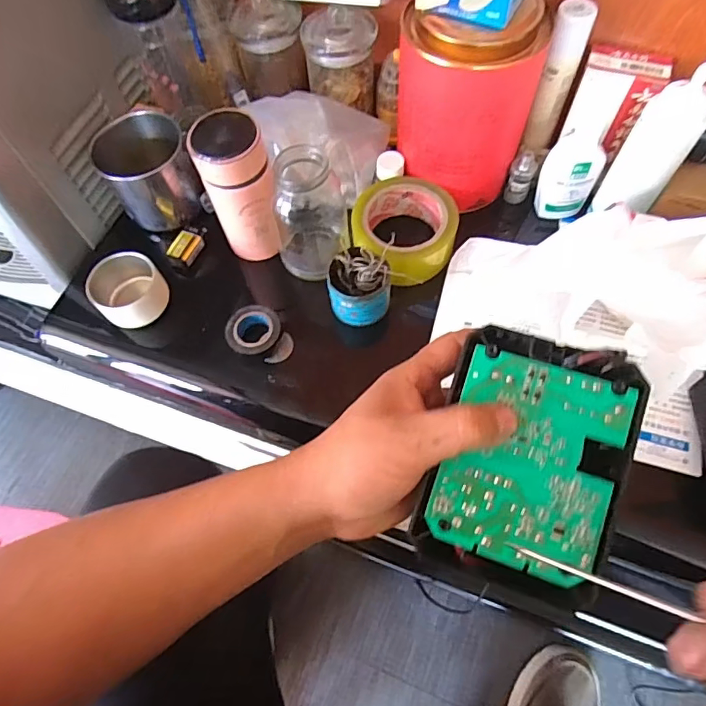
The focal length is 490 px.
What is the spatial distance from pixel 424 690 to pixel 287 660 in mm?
200

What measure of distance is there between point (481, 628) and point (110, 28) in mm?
856

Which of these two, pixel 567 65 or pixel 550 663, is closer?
pixel 567 65

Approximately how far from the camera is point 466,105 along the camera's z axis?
0.440 m

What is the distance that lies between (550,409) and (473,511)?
0.214ft

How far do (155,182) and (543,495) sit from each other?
46.2 cm

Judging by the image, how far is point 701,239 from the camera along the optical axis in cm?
36.8

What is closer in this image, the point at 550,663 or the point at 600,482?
the point at 600,482

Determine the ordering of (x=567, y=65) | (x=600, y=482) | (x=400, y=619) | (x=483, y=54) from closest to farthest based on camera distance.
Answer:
(x=600, y=482) < (x=483, y=54) < (x=567, y=65) < (x=400, y=619)

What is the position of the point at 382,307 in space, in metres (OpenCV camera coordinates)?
(0.029, -0.044, 0.470)

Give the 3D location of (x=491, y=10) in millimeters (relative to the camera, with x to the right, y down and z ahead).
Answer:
(107, -264, 377)

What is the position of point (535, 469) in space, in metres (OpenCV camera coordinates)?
(0.093, 0.059, 0.248)

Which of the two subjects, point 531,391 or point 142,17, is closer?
point 531,391

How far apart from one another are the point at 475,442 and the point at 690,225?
28.0 cm

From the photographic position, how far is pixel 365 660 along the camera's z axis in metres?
0.704

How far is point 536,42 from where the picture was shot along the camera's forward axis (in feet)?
1.364

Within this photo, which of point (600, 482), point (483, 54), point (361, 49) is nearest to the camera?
point (600, 482)

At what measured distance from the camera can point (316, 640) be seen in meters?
0.719

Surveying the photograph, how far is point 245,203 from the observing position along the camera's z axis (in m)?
0.452

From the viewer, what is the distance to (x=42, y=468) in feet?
2.839

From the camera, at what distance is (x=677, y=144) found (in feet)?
1.393

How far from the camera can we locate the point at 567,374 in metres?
0.253

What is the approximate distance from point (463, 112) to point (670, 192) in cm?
21.3
